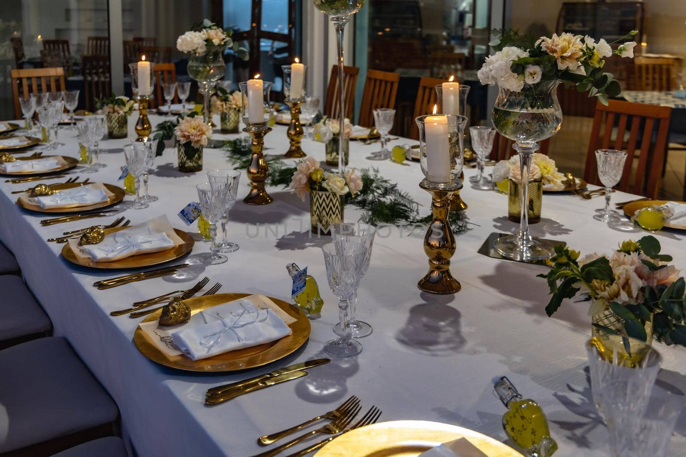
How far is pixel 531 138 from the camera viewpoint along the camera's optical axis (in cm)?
153

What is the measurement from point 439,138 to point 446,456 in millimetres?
687

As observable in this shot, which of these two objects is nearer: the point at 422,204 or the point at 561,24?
the point at 422,204

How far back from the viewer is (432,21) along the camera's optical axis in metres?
4.96

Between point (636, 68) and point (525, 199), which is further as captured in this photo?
point (636, 68)

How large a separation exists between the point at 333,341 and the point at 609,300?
0.46 meters

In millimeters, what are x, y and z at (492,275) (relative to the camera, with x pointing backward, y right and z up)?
(-1476, 339, -107)

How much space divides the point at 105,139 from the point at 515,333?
2.35 meters

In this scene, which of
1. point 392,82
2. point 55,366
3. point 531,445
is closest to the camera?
point 531,445

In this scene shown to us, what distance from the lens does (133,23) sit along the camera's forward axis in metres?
5.03

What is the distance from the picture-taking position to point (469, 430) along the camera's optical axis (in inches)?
34.0

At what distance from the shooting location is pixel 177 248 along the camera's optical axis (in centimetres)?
158

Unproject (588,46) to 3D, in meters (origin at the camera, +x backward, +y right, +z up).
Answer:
(-1.40, 0.53, 0.39)

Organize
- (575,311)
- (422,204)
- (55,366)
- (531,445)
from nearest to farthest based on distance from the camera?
1. (531,445)
2. (575,311)
3. (55,366)
4. (422,204)

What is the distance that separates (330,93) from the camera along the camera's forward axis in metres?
4.15

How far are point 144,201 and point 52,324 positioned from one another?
17.5 inches

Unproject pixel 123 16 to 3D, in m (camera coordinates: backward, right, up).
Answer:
(-4.96, -1.68, 1.62)

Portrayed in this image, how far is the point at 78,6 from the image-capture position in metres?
4.80

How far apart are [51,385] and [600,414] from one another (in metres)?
1.22

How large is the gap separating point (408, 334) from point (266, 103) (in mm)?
1195

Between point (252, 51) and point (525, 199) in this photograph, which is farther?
point (252, 51)

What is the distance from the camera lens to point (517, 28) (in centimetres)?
444

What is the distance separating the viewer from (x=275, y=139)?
9.93ft
